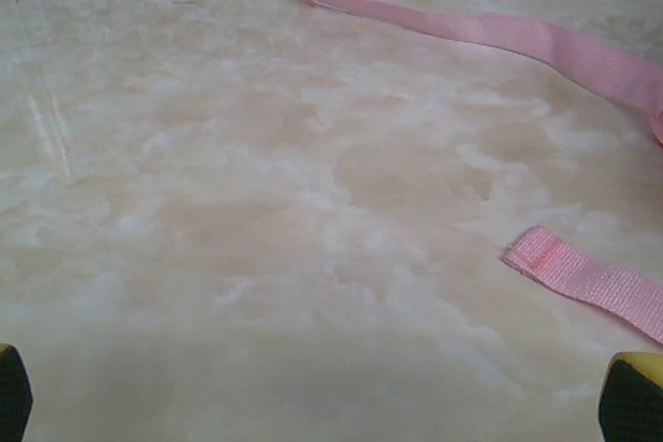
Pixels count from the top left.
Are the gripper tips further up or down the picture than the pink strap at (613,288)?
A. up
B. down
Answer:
B. down
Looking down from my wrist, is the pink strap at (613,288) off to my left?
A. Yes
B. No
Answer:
B. No
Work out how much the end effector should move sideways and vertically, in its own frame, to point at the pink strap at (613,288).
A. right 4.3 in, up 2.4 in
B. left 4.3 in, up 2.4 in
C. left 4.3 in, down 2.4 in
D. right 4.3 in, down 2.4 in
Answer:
D. right 4.3 in, down 2.4 in
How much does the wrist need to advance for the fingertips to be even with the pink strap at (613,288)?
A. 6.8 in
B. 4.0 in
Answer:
B. 4.0 in
